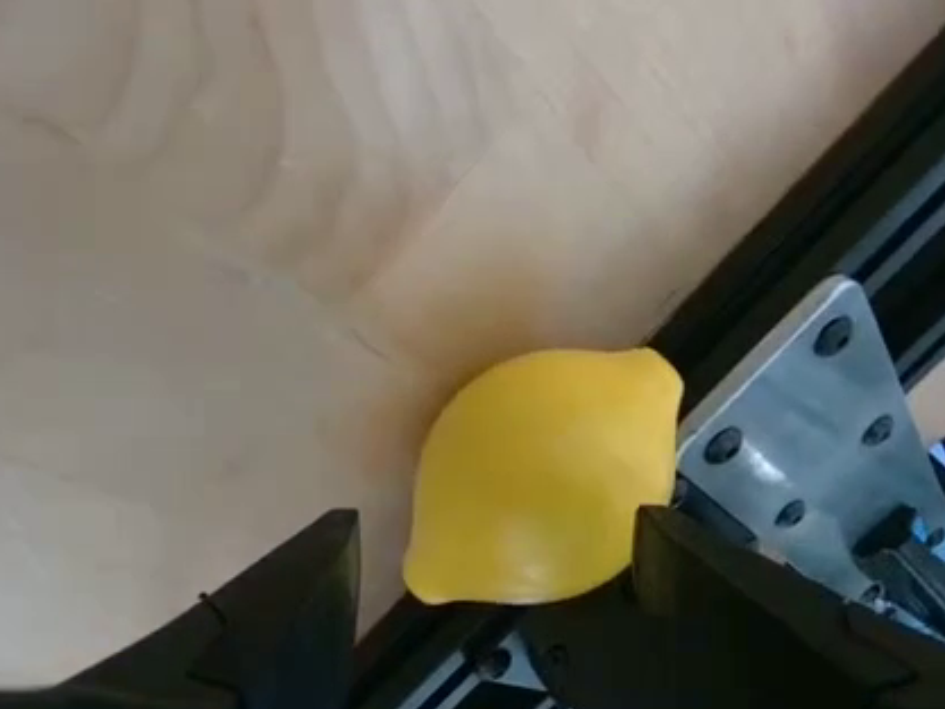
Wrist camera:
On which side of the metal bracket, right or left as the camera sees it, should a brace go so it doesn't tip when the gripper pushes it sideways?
Right.
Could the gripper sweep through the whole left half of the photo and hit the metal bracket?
No.
